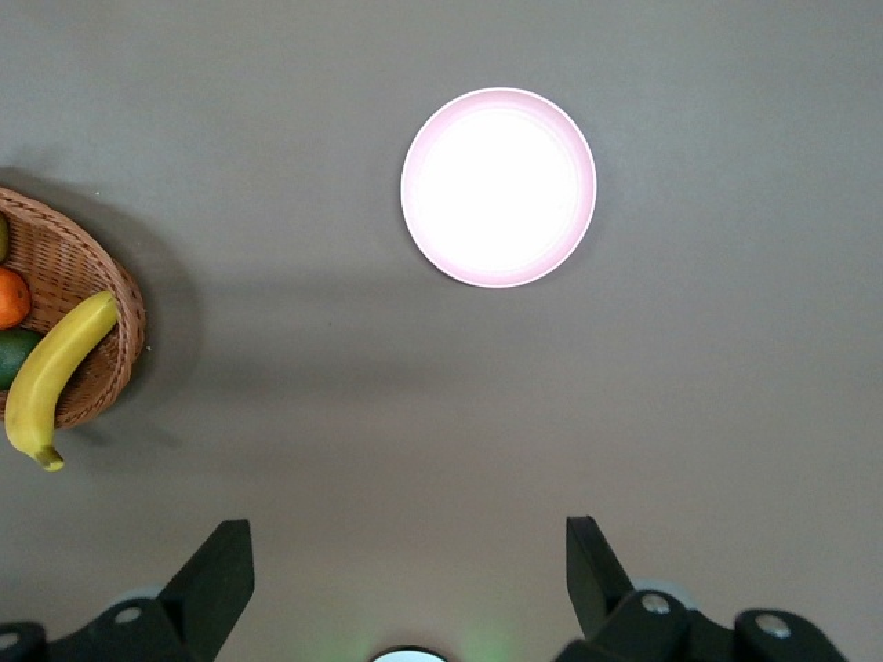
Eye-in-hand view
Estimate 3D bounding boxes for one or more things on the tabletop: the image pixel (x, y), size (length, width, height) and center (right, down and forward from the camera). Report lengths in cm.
1. pink and white plate: [498, 188], [19.1, 19.0, 2.3], [5.8, -14.3, 55.0] cm

